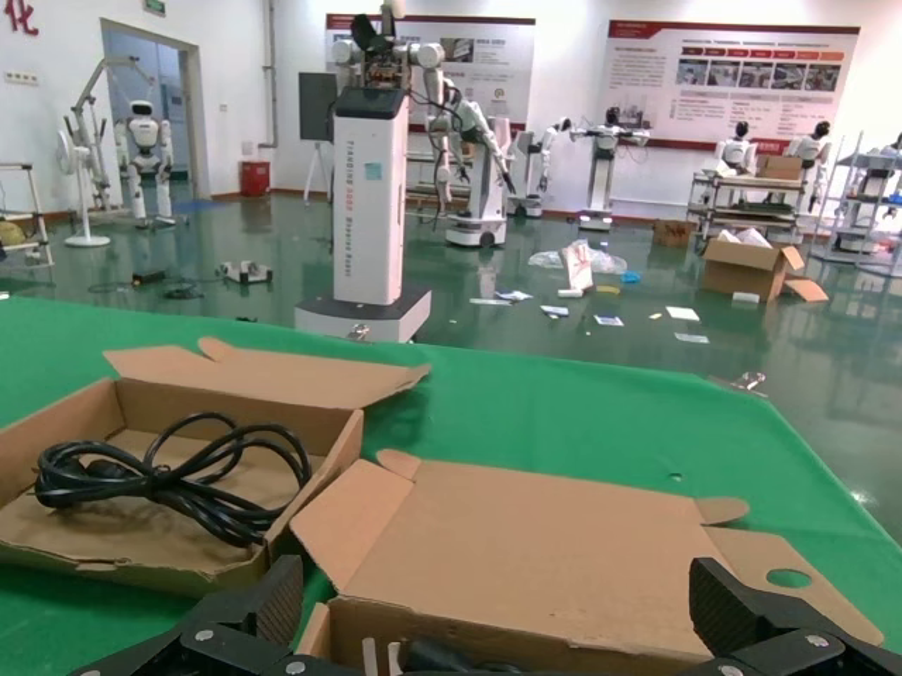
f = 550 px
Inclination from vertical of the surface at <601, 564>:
78°
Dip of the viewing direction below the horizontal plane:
20°
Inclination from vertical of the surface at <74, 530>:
88°
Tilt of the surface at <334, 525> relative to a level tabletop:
32°
